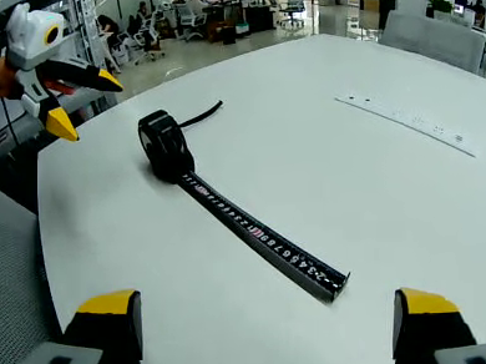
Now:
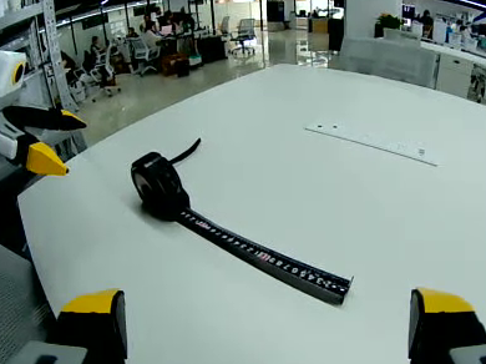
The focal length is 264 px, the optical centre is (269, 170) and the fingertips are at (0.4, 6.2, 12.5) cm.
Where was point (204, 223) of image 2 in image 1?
[204, 189]
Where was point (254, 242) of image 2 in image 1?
[250, 215]
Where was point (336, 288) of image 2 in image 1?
[329, 282]
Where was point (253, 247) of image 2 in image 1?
[248, 220]
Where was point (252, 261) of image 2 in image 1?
[243, 235]
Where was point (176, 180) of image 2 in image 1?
[179, 140]
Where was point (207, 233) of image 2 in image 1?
[204, 200]
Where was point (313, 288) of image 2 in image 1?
[302, 278]
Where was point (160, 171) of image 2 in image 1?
[162, 129]
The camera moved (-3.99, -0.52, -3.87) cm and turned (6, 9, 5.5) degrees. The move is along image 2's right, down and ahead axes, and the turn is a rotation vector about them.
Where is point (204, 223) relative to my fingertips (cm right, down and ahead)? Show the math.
In image 1: (204, 189)
Lens distortion: small
With the camera's turn undone = (204, 189) rotated by (-6, -9, -5.5) degrees = (160, 228)
Disparity in x = 160 - 204 = -44 px
Pixels from centre = 160 - 269 = -109 px
Depth = (focal length · move right - pixels from centre · move ahead) / disparity = (264 · (-3.99) - (-109) · (-3.87)) / (-44) = (-1053.36 - 421.83) / (-44) = -1475.19 / (-44) = 33.5 cm
Right of the camera ≈ -8.5 cm
Down from the camera ≈ 7.0 cm
Offset = (right, down, depth) - fingertips = (-8.5, 7.0, 33.5) - (0.4, 6.2, 12.5) = (-8.9, 0.8, 21.0) cm
Is that point where the fingertips would close? no
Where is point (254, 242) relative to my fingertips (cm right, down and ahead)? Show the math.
In image 1: (250, 215)
Lens distortion: small
With the camera's turn undone = (250, 215) rotated by (-6, -9, -5.5) degrees = (213, 249)
Disparity in x = 213 - 254 = -41 px
Pixels from centre = 213 - 269 = -56 px
Depth = (focal length · move right - pixels from centre · move ahead) / disparity = (264 · (-3.99) - (-56) · (-3.87)) / (-41) = (-1053.36 - 216.72) / (-41) = -1270.08 / (-41) = 31.0 cm
Right of the camera ≈ -1.8 cm
Down from the camera ≈ 8.7 cm
Offset = (right, down, depth) - fingertips = (-1.8, 8.7, 31.0) - (0.4, 6.2, 12.5) = (-2.2, 2.5, 18.5) cm
Is that point where the fingertips would close? no
